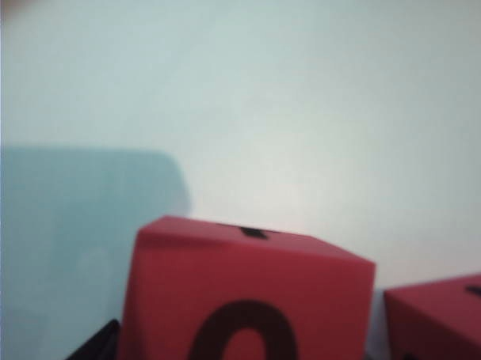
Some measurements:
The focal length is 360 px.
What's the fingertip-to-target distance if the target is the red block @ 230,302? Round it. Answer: approximately 3 centimeters
